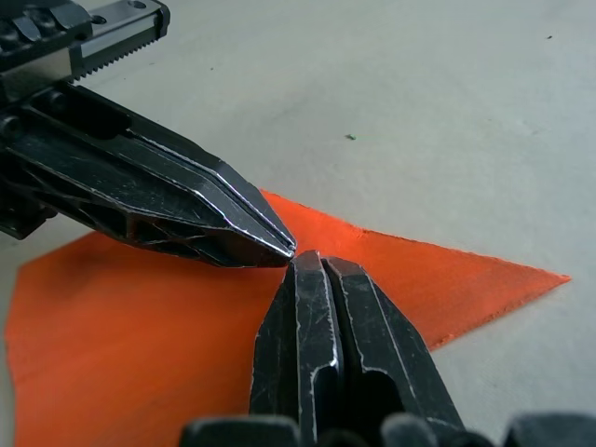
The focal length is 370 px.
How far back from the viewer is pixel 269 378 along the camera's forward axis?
0.06 metres

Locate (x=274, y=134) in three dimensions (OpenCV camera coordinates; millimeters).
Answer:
(-10, -38, 159)

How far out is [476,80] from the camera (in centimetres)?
15.3

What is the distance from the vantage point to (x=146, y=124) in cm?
10.0

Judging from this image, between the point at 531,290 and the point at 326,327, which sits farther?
the point at 531,290

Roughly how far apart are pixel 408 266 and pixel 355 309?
4.4cm

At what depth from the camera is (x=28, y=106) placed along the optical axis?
9.4cm

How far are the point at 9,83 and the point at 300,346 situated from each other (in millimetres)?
94

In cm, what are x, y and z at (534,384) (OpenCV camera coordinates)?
(5.5, 3.8, 8.4)

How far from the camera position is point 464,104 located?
0.481ft

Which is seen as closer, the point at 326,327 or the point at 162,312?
the point at 326,327

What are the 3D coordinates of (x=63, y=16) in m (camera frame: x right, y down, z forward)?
(-0.062, -0.054, 0.094)

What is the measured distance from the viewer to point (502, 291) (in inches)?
3.83

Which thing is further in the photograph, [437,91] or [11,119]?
[437,91]

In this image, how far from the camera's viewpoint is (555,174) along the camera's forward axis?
118 mm

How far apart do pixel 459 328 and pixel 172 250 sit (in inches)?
3.18

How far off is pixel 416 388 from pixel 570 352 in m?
0.06

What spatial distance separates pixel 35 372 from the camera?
0.352 feet

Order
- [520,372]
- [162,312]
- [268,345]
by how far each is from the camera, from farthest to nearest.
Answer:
[162,312] > [520,372] > [268,345]

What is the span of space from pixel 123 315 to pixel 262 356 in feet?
0.21

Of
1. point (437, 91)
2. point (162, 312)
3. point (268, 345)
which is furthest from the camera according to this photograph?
point (437, 91)

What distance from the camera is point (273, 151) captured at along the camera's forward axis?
0.502ft

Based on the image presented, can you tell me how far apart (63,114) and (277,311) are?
0.271 feet
